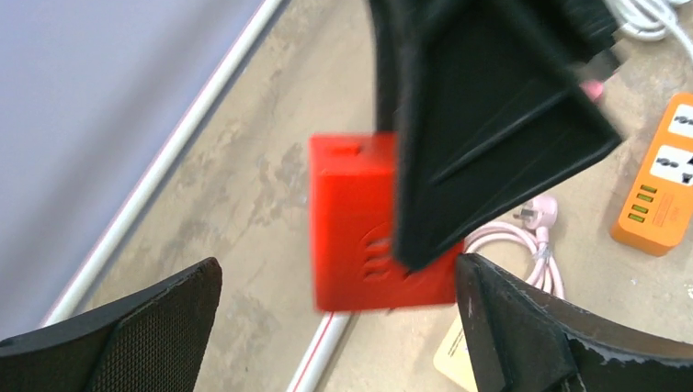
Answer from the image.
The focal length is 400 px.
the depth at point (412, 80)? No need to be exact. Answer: about 10 cm
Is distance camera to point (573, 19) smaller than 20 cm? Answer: yes
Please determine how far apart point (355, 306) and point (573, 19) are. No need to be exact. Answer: about 12 cm
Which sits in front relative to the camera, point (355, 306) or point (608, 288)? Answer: point (355, 306)
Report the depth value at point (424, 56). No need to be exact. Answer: about 10 cm
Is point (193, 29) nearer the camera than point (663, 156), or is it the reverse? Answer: point (663, 156)
